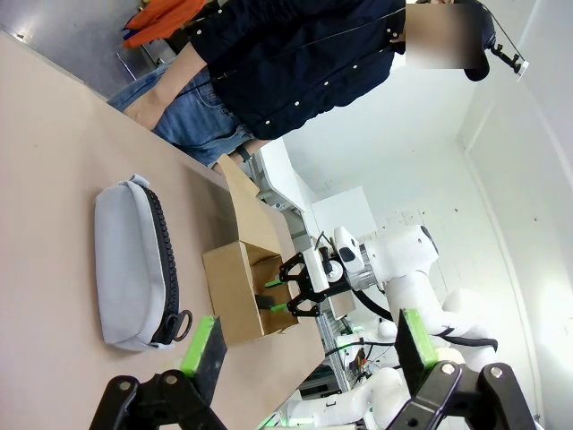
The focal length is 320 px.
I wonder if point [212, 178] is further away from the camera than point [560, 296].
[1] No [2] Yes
1

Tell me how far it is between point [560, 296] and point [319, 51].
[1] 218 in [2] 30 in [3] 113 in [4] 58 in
3

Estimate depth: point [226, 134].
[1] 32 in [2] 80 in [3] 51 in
1

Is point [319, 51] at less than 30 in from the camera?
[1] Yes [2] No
1

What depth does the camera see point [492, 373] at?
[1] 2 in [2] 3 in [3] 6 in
2

